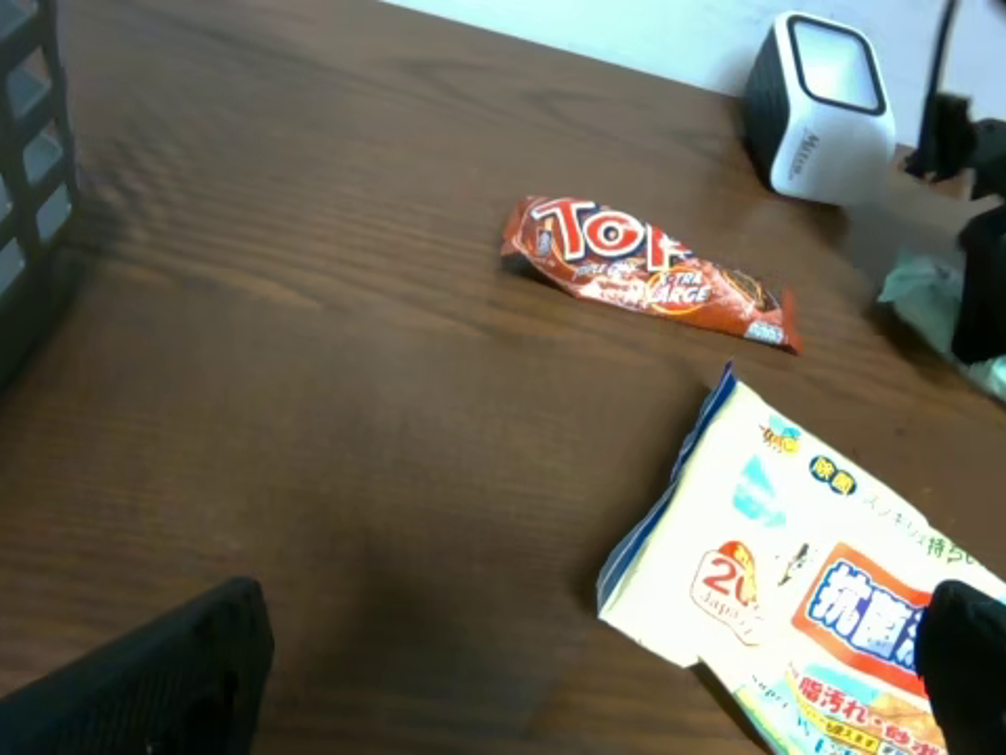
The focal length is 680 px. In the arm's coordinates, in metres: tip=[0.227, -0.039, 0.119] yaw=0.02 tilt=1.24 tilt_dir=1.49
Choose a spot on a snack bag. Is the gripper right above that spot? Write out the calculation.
Snack bag: pixel (600, 252)
Where the gripper would land: below the image
Error right in the image ≈ 0.038 m
Error up in the image ≈ 0.237 m
Image right, in the arm's axes = (cos(yaw), sin(yaw)) = (cos(0.02), sin(0.02)) = (1.000, 0.020)
Image up, in the arm's axes = (-sin(yaw), cos(yaw)) = (-0.020, 1.000)
Move = error right · image right + error up · image up = 0.038 · (1.000, 0.020) + 0.237 · (-0.020, 1.000) = (0.033, 0.238) m
New position = tip + move = (0.227, -0.039) + (0.033, 0.238) = (0.260, 0.199) m
Distance to move = √(0.033² + 0.238²) = 0.240 m
Lined up (within 0.02 m)? 0.240 ≥ 0.02, so no
